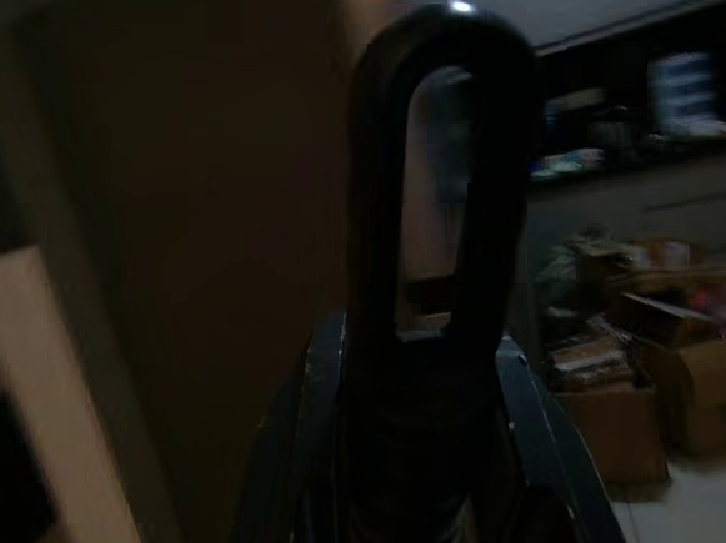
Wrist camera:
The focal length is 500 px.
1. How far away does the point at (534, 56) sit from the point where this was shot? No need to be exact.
6 centimetres
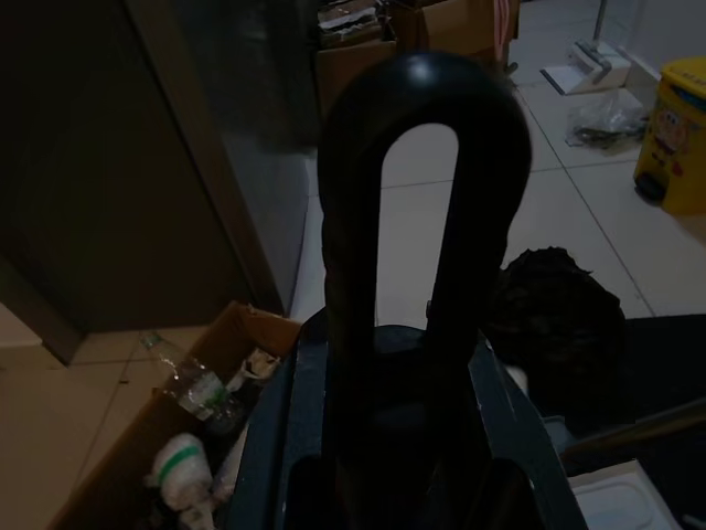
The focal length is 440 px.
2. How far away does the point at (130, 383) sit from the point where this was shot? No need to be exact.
81 centimetres
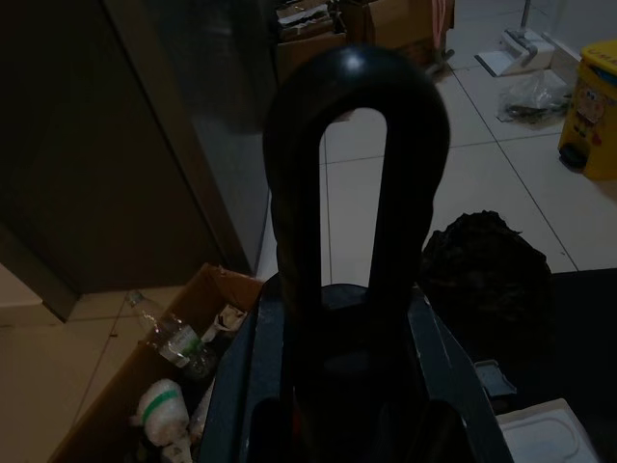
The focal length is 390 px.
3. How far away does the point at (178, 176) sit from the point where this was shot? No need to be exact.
66 centimetres
